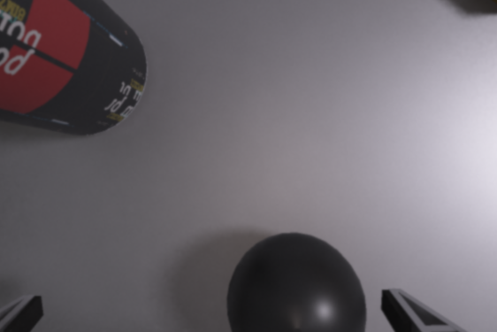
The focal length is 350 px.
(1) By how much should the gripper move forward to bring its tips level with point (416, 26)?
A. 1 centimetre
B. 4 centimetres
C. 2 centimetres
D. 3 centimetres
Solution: B
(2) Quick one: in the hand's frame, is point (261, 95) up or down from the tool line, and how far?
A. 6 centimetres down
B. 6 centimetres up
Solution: B
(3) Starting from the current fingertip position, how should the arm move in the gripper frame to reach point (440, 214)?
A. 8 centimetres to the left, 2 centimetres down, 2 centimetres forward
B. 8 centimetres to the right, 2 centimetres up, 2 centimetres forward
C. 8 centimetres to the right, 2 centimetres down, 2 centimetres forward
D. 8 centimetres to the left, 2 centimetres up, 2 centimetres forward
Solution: B
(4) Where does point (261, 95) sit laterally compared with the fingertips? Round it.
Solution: 2 centimetres to the right
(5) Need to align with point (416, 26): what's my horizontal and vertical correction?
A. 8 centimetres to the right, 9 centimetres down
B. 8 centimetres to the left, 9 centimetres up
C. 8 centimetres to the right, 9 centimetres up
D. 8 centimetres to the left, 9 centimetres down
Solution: C
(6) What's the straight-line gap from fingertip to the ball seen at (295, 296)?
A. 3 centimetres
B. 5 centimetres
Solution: A
